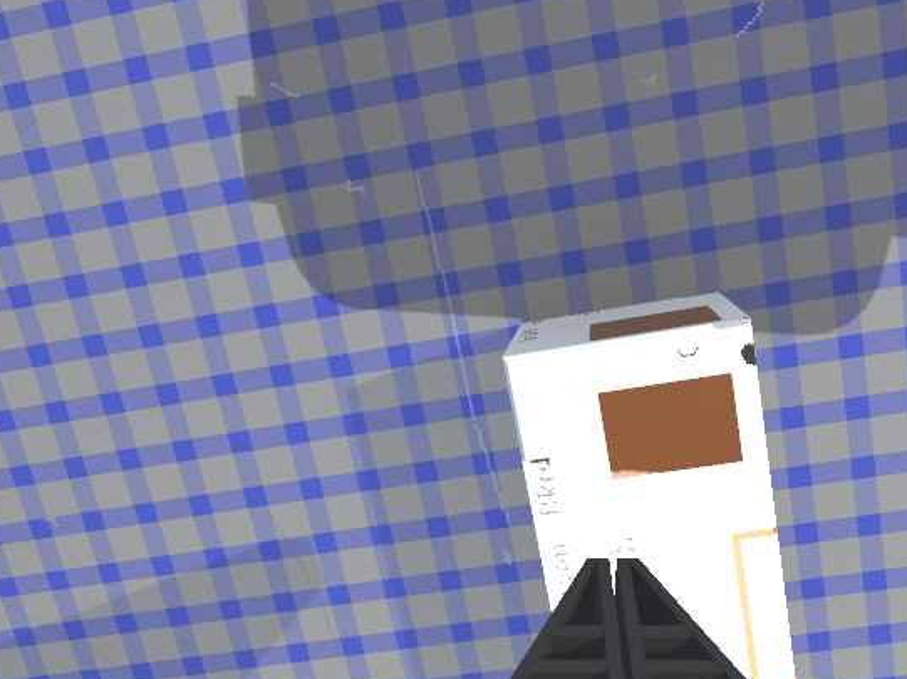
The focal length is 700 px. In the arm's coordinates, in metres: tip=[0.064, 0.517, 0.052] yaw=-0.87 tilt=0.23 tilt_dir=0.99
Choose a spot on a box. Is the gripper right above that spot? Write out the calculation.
Box: pixel (659, 466)
Where the gripper would land: (607, 513)
Offset right in the image: about 0.009 m
Offset up in the image: about 0.009 m
Image right, in the arm's axes = (cos(yaw), sin(yaw)) = (cos(-0.87), sin(-0.87)) = (0.645, -0.764)
Image up, in the arm's axes = (-sin(yaw), cos(yaw)) = (0.764, 0.645)
Move = offset right * image right + offset up * image up = 0.009 * (0.645, -0.764) + 0.009 * (0.764, 0.645) = (0.013, -0.001) m
Goal = tip + move = (0.064, 0.517) + (0.013, -0.001) = (0.077, 0.516) m
Distance to move = sqrt(0.013^2 + (-0.001)^2) = 0.013 m
Lined up (within 0.02 m)? 0.013 < 0.02, so yes
